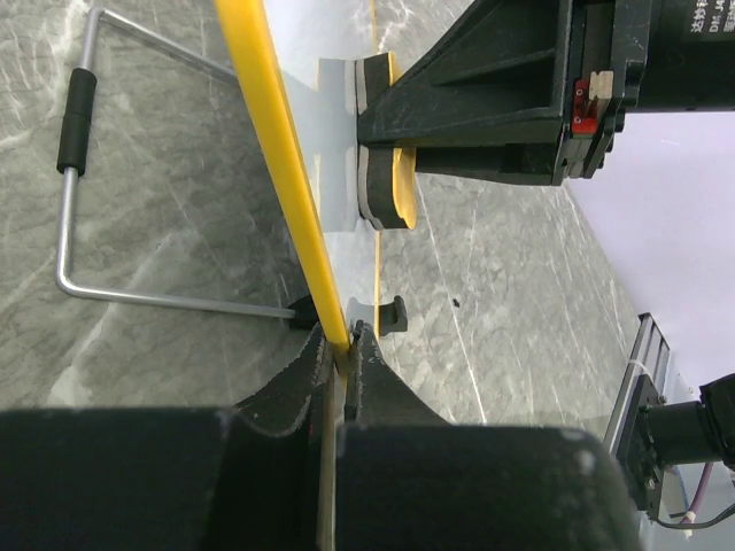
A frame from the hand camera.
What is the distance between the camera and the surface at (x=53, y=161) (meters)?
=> 0.186
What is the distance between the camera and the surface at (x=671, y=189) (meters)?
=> 0.663
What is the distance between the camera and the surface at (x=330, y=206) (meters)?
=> 0.127
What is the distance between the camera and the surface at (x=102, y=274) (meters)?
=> 0.183
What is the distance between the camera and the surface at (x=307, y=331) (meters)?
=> 0.245
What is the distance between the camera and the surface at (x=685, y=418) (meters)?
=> 0.474
